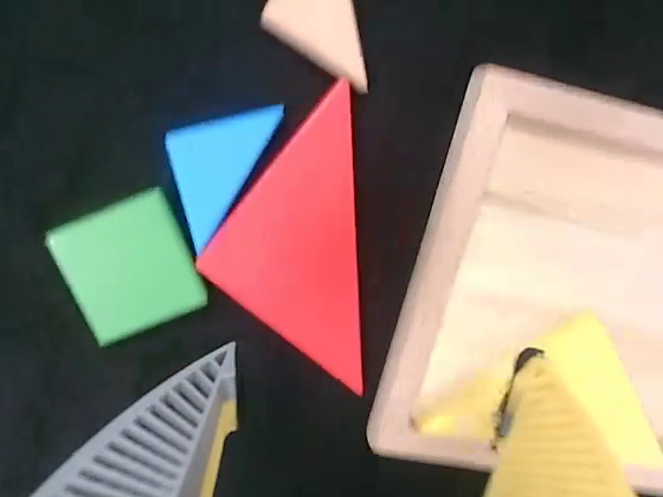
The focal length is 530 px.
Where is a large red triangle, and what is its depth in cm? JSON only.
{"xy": [302, 250], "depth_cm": 16.0}
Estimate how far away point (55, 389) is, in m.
0.173
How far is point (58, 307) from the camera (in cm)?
16.6
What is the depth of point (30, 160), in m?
0.154
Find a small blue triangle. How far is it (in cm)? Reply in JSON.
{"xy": [219, 154], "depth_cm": 14.9}
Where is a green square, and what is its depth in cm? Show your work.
Pixel: (127, 266)
Opposite edges: (101, 209), (151, 326)
Span in pixels = √((151 − 101)² + (326 − 209)²) = 127 px
Actual span ≈ 3.7 cm
Depth = focal length × actual span ÷ span in pixels = 530 × 3.7 ÷ 127 = 15.4 cm
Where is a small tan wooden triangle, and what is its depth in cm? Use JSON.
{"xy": [314, 30], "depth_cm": 14.5}
